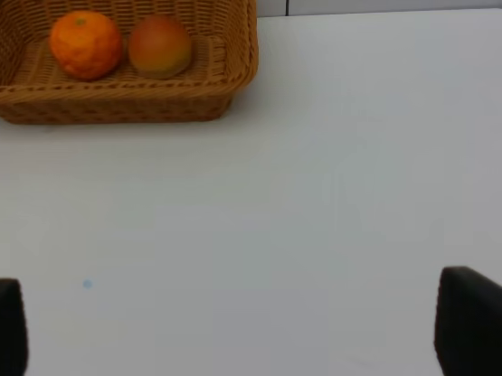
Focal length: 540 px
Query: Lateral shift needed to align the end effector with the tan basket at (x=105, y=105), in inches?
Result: left by 4.2
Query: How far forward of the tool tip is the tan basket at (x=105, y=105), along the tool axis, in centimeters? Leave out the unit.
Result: 41.3
